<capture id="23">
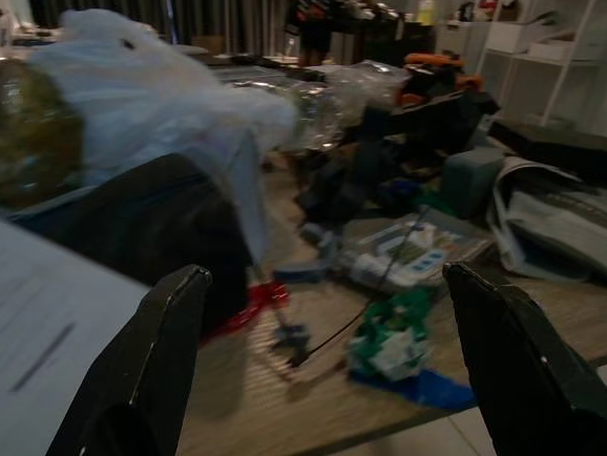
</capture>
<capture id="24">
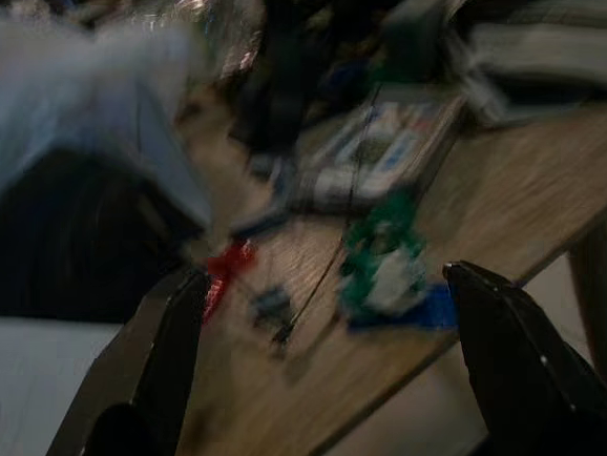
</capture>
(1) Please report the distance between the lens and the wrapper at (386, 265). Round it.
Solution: 17cm.
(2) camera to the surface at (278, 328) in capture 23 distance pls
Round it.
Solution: 24cm.
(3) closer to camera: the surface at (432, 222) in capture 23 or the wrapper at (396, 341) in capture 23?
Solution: The wrapper at (396, 341) in capture 23.
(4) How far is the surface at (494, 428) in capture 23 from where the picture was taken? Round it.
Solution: 8cm.
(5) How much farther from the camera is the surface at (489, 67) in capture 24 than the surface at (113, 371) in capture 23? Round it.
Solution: 18cm.
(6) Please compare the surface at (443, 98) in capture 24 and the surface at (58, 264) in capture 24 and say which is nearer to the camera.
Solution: The surface at (58, 264) in capture 24.
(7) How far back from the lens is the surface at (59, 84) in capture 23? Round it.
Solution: 27cm.
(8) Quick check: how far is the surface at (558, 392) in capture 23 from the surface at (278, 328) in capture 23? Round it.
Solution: 19cm.
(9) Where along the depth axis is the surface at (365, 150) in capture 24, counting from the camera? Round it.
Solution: 24cm.
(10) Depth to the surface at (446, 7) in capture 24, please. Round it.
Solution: 28cm.
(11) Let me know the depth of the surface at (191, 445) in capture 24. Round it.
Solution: 16cm.
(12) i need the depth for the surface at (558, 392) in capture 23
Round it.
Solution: 7cm.
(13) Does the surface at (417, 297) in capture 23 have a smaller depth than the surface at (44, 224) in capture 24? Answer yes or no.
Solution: No.
